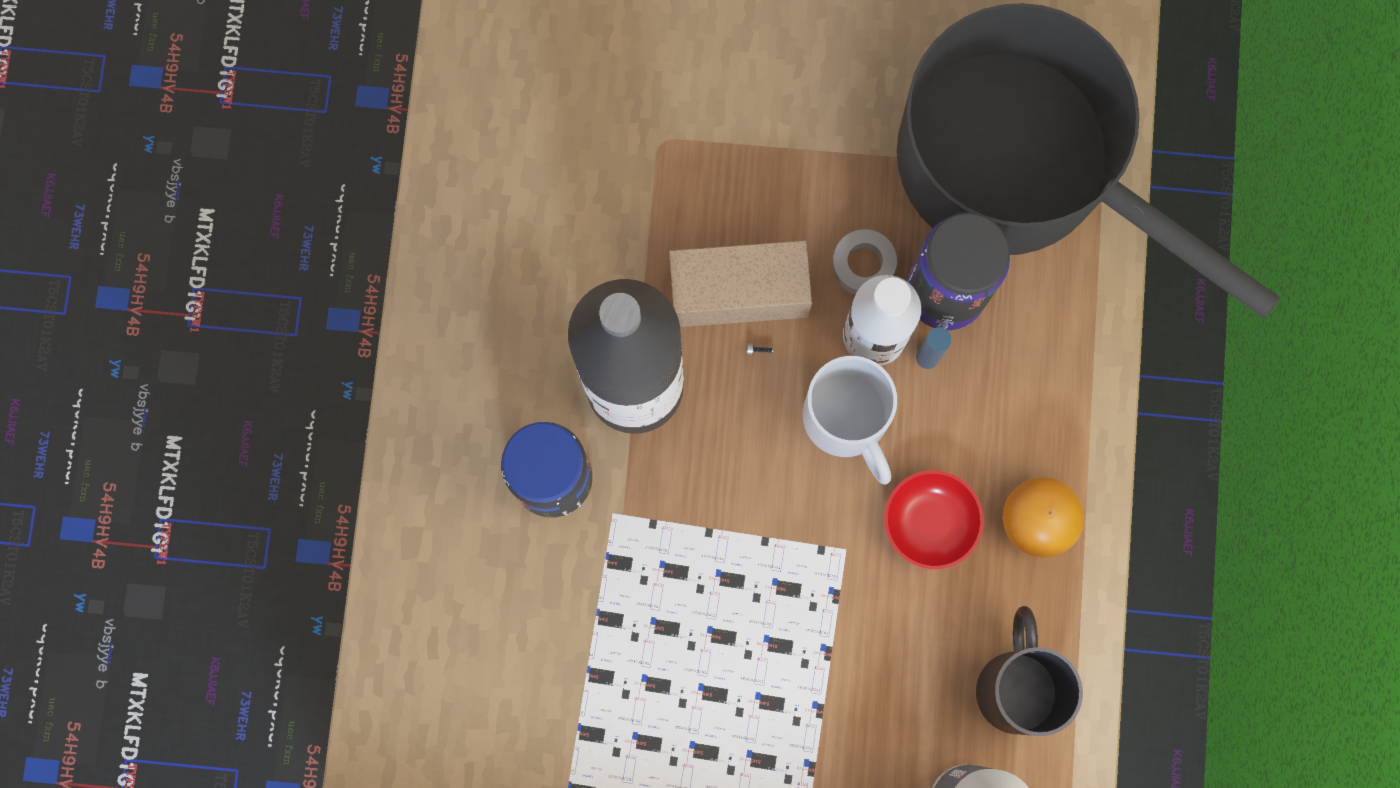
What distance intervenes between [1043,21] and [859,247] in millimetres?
256

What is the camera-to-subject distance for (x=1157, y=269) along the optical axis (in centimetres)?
258.4

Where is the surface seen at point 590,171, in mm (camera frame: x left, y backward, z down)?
(101, -1709, -205)

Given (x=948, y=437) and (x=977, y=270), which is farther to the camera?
(x=948, y=437)

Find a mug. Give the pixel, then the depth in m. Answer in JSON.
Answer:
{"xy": [851, 410], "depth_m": 1.667}

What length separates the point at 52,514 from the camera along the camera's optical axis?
8.296ft

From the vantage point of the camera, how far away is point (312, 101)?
2626 millimetres

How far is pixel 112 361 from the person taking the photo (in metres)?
2.564

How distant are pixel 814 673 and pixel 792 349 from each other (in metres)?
0.290

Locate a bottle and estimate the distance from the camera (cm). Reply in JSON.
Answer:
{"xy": [628, 354], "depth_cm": 140.5}

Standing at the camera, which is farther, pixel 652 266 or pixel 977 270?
pixel 652 266

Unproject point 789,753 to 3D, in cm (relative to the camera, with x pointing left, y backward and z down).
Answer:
(-7.8, -162.0, 31.3)

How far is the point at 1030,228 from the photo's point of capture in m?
1.590

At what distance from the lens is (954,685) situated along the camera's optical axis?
1630 millimetres

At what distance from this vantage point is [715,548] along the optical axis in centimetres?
165.0

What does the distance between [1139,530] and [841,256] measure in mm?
1017

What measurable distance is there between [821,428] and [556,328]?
10.58 inches

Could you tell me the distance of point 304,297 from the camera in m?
2.579
